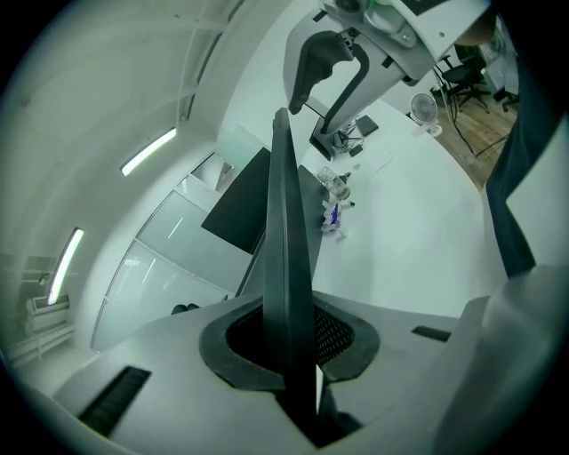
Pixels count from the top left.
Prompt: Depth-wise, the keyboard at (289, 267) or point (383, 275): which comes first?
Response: The closer one is the keyboard at (289, 267).

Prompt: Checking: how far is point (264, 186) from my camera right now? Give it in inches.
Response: 27.4 in from the camera.

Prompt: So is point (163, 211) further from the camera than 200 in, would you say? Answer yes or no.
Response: No

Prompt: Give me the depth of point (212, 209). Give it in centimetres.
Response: It's about 52.1 cm away.

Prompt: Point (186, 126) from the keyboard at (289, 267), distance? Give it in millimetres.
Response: Around 4386 mm, point to point.

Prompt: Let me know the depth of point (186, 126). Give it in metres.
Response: The depth is 2.530 m.

